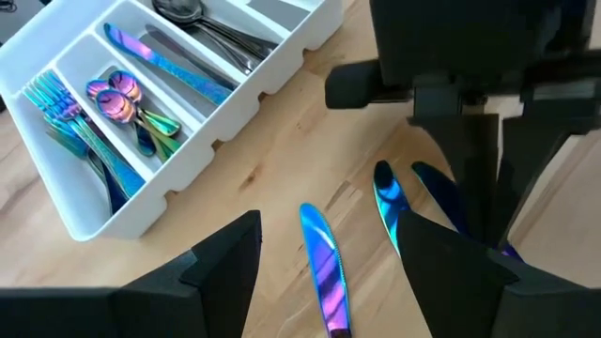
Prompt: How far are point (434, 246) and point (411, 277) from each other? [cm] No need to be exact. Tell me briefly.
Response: roughly 2 centimetres

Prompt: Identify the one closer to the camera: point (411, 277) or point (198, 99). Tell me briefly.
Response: The closer one is point (411, 277).

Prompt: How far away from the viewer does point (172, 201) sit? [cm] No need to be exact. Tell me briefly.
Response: Approximately 27 centimetres.

